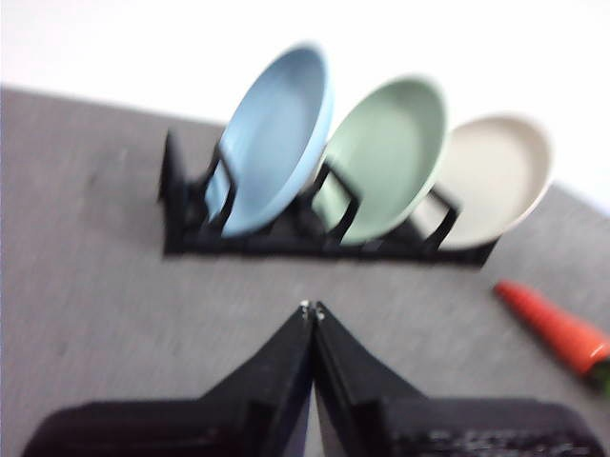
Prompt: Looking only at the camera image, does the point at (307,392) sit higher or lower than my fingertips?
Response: lower

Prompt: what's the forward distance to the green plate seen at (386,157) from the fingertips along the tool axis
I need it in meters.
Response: ~0.384 m

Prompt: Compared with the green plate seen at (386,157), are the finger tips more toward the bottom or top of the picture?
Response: bottom

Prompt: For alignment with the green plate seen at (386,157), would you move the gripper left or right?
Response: right

